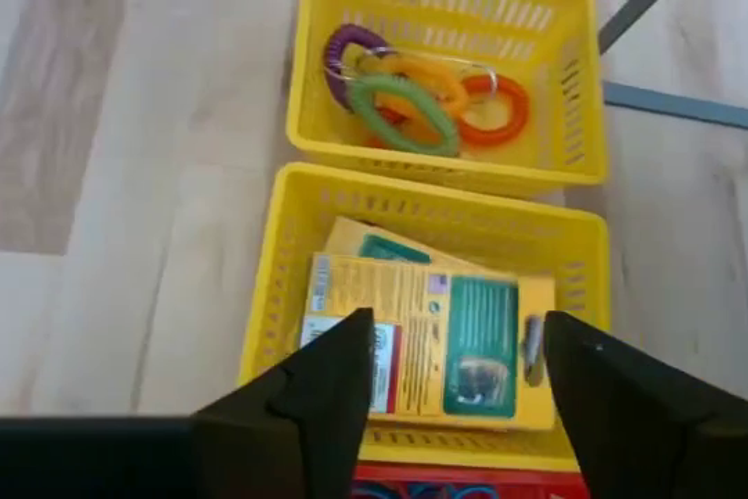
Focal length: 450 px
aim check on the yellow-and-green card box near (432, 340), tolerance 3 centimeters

No.

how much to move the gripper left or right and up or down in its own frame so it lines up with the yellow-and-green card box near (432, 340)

Left 0.004 meters; down 0.054 meters.

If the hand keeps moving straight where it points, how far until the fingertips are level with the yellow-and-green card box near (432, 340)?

0.080 meters.

